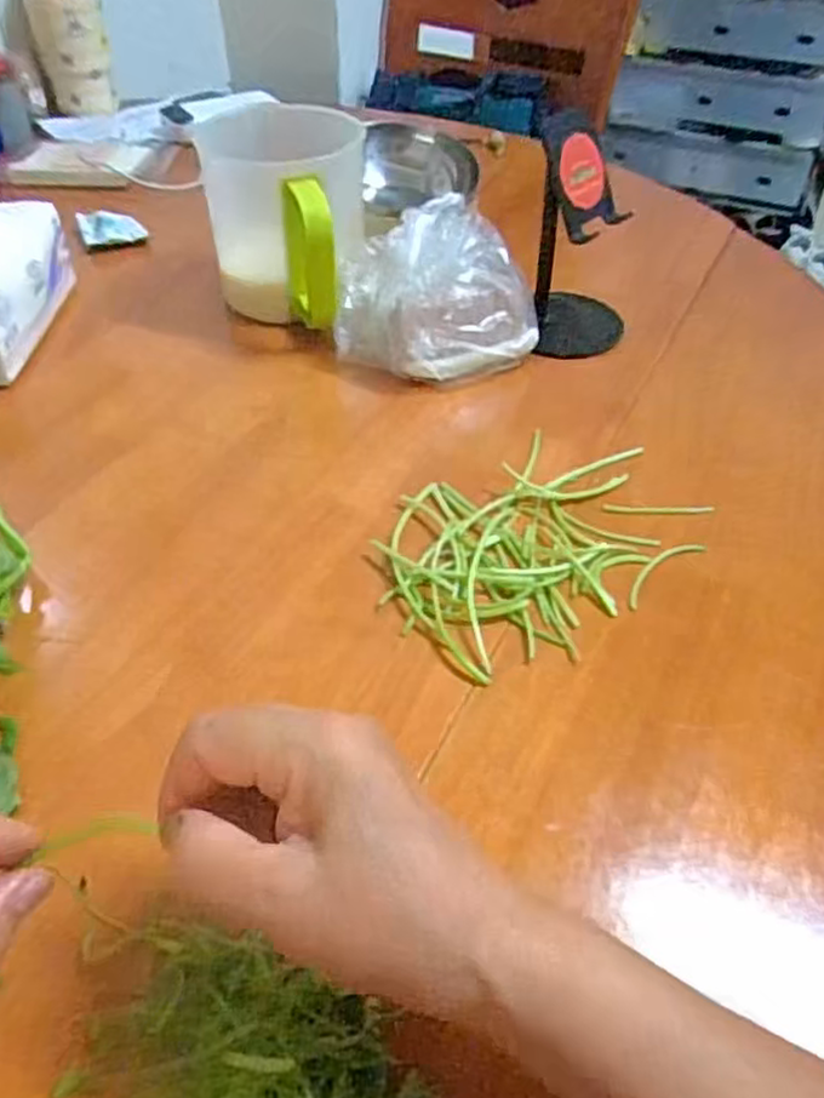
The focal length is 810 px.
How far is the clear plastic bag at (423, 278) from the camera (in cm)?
59.8
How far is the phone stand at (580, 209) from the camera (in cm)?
60.9
